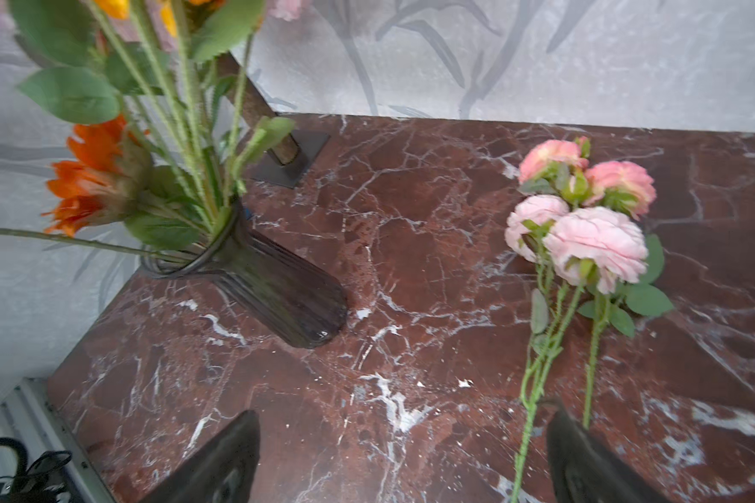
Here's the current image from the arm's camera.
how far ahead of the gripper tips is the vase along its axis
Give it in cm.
To be level with the vase, the gripper must still advance 20.1 cm.
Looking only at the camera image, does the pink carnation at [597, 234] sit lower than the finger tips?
No.
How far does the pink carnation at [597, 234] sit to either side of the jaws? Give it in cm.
The sideways correction needed to align the end effector with the pink carnation at [597, 234] is 16.3 cm right.
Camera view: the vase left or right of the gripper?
With respect to the fingers, the vase is located on the left.
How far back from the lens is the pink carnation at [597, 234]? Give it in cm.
The range from the camera to the pink carnation at [597, 234] is 24.2 cm.
